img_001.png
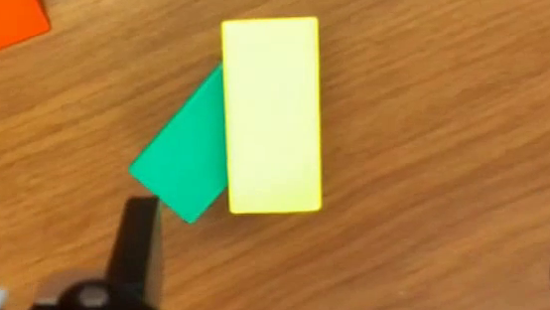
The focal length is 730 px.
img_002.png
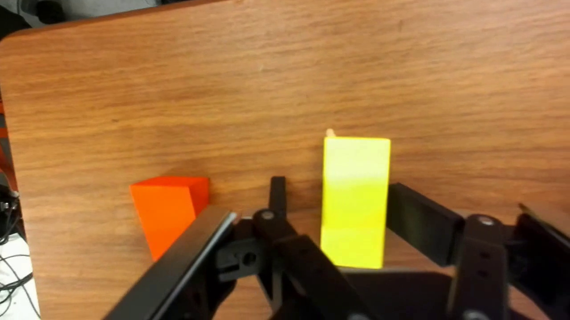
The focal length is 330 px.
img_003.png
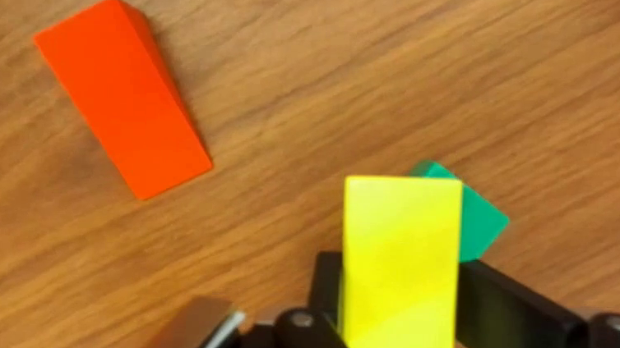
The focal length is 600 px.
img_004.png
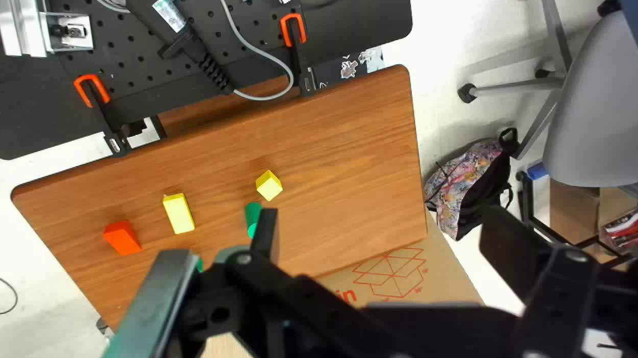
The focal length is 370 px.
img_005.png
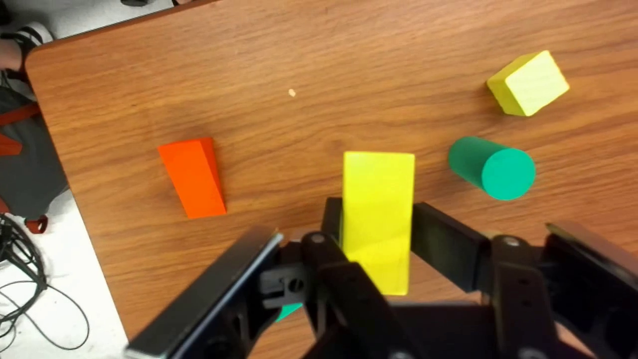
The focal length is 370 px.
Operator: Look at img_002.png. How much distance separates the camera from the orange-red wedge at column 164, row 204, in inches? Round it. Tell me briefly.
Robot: The camera is 6 inches from the orange-red wedge at column 164, row 204.
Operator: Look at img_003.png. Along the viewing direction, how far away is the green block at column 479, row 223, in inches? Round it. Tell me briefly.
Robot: 7 inches from the camera.
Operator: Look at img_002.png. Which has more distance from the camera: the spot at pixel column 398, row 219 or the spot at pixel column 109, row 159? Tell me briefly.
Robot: I think the spot at pixel column 109, row 159.
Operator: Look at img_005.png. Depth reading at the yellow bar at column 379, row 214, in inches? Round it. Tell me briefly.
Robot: Around 6 inches.
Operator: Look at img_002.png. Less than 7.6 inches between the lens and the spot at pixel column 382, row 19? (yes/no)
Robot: Yes
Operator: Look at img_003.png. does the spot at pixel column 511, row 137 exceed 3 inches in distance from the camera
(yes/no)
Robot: Yes
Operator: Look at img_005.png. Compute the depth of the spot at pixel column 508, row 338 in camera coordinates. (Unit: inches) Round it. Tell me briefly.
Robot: Looks like 3 inches.
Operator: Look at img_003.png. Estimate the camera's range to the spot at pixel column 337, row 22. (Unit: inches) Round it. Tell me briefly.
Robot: Approximately 8 inches.
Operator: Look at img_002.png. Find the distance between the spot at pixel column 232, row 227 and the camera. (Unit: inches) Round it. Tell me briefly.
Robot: About 5 inches.
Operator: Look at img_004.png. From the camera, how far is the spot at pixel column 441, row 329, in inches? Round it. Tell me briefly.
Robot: Close to 3 inches.
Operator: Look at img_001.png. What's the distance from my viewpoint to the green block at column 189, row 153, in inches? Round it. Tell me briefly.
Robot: Approximately 9 inches.
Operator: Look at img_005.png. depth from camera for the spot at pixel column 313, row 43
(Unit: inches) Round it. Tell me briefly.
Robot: Approximately 10 inches.
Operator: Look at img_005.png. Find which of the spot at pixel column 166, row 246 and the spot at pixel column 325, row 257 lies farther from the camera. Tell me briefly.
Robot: I'd go with the spot at pixel column 166, row 246.
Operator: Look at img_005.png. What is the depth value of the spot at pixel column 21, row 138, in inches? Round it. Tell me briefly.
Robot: It's about 32 inches away.
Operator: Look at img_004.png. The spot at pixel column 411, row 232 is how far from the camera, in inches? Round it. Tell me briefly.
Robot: Depth: 27 inches.
